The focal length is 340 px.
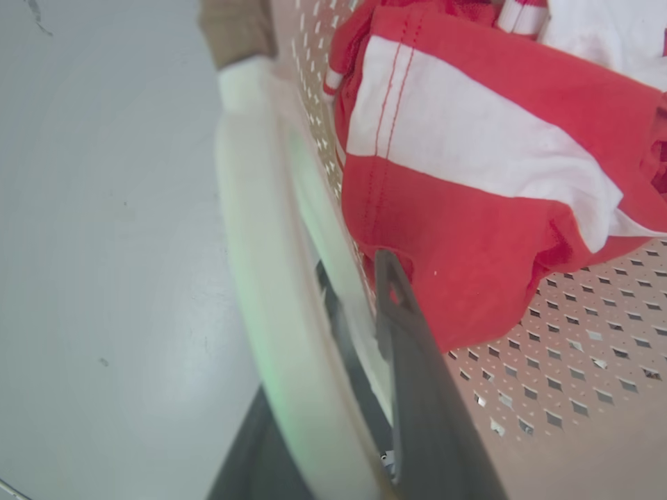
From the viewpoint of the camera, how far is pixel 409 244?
152 millimetres

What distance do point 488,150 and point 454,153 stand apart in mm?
14

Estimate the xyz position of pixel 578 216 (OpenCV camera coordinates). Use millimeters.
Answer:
(111, -15, 143)

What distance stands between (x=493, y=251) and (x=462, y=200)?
0.027 m

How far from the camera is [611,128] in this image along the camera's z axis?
0.405 ft

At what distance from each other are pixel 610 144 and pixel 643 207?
4.5 cm

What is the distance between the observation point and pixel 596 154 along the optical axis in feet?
0.422

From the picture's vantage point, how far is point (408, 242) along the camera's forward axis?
152 millimetres

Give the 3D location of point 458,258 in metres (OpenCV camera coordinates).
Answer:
(0.056, 0.004, 0.149)

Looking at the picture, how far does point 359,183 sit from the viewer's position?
149 mm

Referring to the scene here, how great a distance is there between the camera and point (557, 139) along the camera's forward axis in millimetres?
128

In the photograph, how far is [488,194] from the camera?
0.137 metres

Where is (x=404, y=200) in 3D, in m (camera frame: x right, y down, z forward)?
(0.031, -0.022, 0.146)

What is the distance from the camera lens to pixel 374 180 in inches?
5.75

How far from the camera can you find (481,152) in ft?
0.427

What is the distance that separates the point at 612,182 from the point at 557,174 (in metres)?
0.029

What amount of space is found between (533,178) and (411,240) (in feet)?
0.189
